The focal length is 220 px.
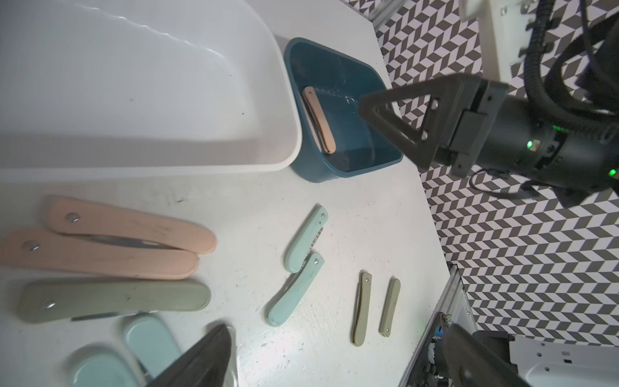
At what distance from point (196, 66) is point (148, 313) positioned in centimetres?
22.6

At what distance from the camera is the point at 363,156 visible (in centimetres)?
42.8

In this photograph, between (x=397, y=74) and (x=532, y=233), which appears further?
(x=397, y=74)

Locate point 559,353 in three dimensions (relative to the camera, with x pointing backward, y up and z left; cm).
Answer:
(-29.9, -19.0, -32.3)

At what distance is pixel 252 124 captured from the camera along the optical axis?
262 millimetres

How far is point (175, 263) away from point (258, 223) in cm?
8.7

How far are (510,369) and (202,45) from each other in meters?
0.332

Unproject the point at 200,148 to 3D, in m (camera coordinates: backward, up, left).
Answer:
(-0.217, 0.056, 0.129)

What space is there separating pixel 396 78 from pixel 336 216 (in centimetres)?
54.1

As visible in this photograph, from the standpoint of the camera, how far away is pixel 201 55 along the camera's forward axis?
0.234m

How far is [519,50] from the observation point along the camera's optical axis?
162mm

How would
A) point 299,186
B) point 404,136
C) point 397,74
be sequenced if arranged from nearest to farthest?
point 404,136 < point 299,186 < point 397,74

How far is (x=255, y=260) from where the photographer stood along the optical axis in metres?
0.235

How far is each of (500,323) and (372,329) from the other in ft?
1.840

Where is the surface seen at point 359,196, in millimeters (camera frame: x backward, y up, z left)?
(-401, 19, -58)

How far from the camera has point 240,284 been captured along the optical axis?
0.219 metres

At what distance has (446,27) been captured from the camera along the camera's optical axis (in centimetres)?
55.8

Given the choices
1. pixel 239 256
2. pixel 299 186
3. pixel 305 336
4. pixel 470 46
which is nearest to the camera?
pixel 239 256

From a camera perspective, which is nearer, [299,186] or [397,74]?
[299,186]

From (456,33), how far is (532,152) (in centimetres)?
55.6

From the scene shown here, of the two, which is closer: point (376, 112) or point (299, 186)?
point (376, 112)

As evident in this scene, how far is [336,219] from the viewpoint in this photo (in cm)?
34.2

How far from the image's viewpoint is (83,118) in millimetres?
163
